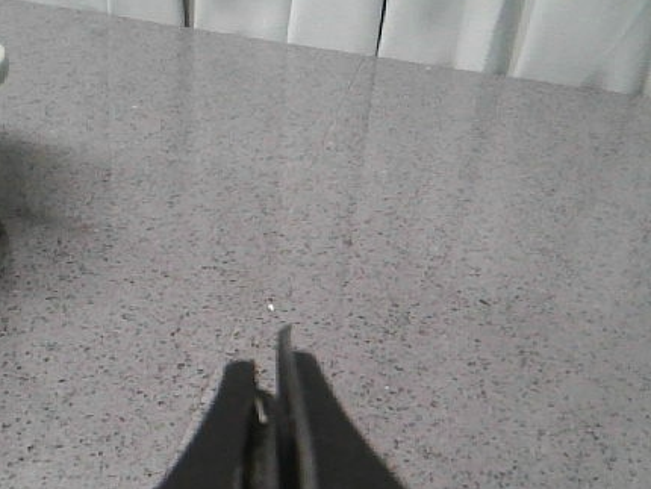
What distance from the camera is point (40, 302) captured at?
379 millimetres

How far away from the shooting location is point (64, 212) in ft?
1.47

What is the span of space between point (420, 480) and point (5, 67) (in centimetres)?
25.7

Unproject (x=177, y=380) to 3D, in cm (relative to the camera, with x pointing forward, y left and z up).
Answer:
(34.6, 6.9, -6.3)

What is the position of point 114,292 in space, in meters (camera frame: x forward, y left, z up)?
(0.391, 0.113, -0.026)

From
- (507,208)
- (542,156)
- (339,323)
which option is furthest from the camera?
(542,156)

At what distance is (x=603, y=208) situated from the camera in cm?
52.6

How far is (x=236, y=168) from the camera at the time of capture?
0.52 m

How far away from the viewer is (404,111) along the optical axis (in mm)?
628

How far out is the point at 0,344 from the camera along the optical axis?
351mm

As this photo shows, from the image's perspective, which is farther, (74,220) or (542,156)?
(542,156)

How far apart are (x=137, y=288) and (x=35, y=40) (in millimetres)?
395

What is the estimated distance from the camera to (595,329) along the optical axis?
16.37 inches

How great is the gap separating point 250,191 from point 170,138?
3.72 inches

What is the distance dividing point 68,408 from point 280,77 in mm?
412

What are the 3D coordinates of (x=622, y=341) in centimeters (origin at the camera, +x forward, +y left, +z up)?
(41.0, -15.4, -5.0)

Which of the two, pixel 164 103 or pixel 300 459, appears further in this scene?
pixel 164 103

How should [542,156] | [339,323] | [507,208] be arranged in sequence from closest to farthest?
[339,323] < [507,208] < [542,156]

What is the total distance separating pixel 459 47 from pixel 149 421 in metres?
0.52

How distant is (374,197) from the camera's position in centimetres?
50.5

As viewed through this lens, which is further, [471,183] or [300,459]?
[471,183]

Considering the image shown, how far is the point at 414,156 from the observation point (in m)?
0.56

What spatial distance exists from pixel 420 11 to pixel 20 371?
20.13 inches
